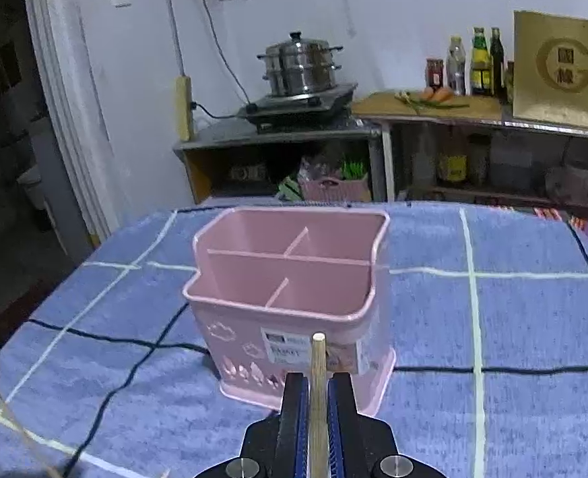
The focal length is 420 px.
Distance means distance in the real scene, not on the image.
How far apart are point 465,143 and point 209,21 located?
1.114 metres

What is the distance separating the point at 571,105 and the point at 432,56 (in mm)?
636

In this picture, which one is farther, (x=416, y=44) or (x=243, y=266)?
(x=416, y=44)

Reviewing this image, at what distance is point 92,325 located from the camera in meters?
0.484

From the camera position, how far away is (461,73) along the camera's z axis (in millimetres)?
1359

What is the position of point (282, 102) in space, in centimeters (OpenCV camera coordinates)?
(-4.0, -44.7, 131.2)

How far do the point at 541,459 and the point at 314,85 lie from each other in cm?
131.3

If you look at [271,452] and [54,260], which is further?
[54,260]

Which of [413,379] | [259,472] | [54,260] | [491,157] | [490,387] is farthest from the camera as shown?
[54,260]

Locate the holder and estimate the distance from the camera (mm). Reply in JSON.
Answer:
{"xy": [222, 315], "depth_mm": 303}

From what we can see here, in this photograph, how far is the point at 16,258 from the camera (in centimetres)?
258.1

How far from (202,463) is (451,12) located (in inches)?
62.33

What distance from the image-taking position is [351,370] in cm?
27.8

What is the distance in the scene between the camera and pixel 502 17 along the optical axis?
1224 millimetres

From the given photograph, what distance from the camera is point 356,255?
33.4 cm

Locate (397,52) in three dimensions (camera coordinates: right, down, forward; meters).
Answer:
(0.387, -0.732, 1.460)

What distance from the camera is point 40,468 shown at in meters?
0.292

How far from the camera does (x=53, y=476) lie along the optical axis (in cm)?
28.3
